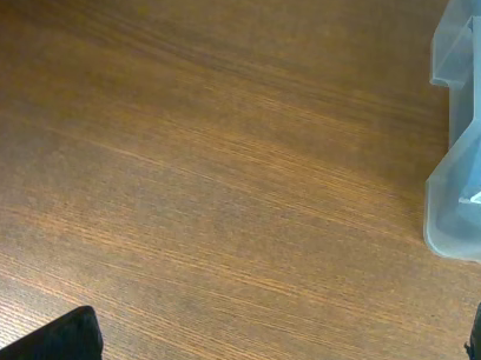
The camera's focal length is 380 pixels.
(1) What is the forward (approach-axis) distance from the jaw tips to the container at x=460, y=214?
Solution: 17.5 cm
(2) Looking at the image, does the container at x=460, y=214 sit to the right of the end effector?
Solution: yes
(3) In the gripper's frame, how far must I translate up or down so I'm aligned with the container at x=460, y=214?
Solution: down by 6.8 cm
